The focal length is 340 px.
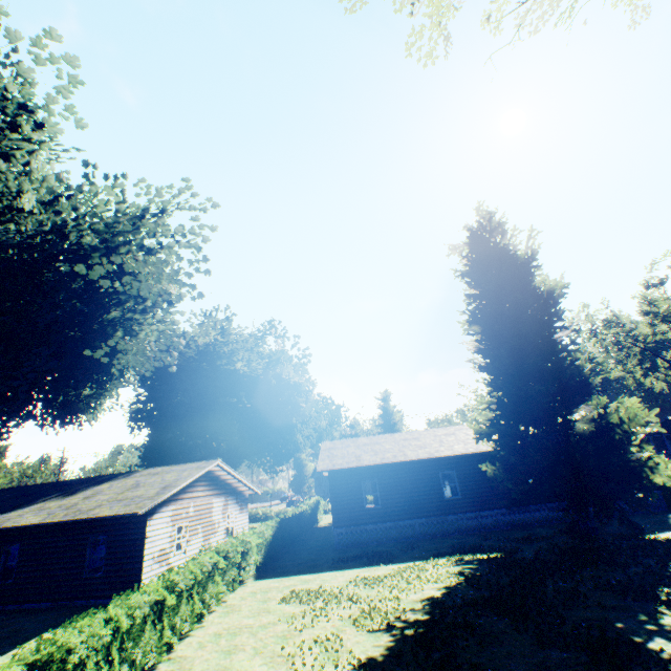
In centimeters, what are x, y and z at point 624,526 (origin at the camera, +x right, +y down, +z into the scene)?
(1508, 999, 1752)

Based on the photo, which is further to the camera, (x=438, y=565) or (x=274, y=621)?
(x=438, y=565)

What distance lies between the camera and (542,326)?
62.2 ft

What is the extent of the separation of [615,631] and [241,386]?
3060 cm

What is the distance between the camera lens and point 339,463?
2144 centimetres

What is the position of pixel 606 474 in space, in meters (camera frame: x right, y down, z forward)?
(14.48, 7.42, 17.92)

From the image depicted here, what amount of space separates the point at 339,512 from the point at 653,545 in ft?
48.9

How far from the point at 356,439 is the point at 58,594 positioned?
18714 mm

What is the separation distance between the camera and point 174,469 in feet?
67.8

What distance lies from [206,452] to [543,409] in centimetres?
3247

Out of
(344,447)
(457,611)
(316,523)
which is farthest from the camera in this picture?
(316,523)

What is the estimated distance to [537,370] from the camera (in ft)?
59.9

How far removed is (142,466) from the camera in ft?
132

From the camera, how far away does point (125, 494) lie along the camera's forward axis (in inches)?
682

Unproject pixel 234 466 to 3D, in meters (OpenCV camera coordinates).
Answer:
(-11.62, 14.99, 38.53)

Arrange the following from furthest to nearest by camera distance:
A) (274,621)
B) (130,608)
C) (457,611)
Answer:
(274,621), (457,611), (130,608)

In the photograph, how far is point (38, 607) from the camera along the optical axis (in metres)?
15.4

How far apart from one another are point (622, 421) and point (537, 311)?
6.74 metres

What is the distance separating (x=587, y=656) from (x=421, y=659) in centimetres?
345

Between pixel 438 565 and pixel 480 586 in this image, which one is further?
pixel 438 565

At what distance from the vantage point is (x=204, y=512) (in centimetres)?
1977

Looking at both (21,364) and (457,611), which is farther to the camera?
(21,364)

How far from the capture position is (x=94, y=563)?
22984mm
